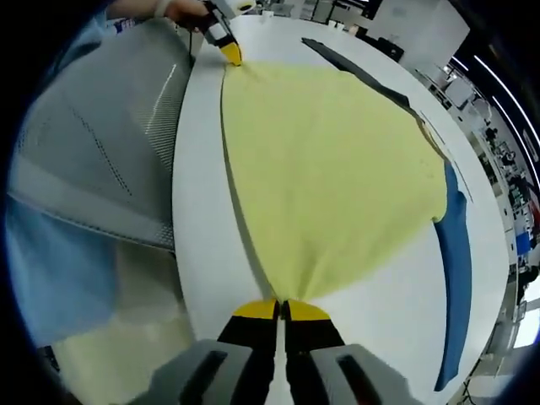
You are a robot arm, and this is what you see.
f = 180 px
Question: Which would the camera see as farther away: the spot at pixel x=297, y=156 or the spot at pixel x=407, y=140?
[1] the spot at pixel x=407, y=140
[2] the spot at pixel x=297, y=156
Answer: 1

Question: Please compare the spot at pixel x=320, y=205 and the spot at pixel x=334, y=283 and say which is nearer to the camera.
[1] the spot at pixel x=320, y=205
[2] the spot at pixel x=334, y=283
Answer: 2

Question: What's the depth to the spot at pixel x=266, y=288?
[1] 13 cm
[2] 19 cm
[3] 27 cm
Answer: 1

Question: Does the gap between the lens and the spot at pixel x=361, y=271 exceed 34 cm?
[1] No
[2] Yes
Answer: 1

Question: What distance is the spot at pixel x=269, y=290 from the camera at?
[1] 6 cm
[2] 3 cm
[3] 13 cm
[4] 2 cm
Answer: 3

